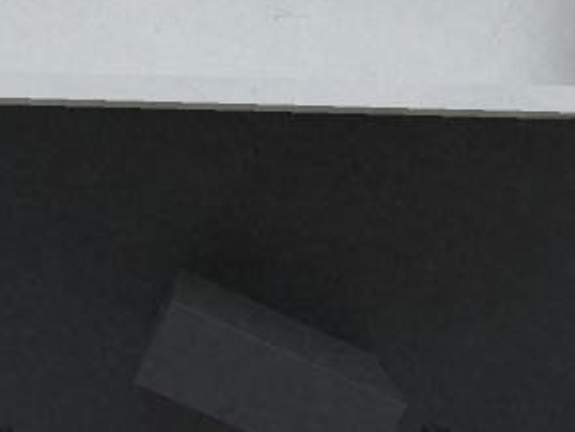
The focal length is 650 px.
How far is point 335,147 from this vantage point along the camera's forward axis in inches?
8.78

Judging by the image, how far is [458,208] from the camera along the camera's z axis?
23.1 centimetres

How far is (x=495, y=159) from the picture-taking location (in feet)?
0.755

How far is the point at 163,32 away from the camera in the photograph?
208mm

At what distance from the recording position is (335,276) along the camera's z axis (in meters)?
0.229

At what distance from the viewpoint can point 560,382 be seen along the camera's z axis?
24.4 centimetres
